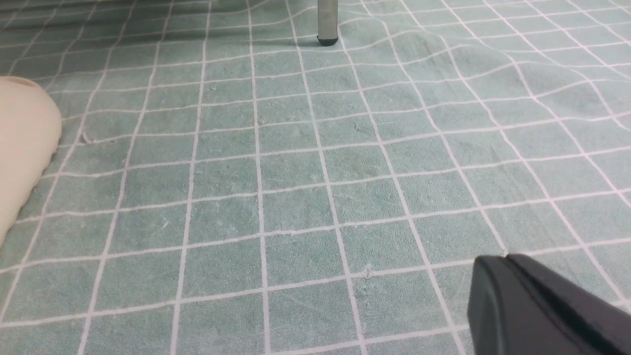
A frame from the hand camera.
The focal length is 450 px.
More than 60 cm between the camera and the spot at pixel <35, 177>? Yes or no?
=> No.
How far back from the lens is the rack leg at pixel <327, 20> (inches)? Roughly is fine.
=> 18 in.
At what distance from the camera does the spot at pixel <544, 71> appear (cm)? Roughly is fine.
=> 42 cm.
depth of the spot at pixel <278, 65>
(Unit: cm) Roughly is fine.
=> 44 cm.
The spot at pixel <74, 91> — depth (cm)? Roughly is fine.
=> 41 cm.
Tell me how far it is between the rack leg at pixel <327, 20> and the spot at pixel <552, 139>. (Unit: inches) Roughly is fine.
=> 10 in.
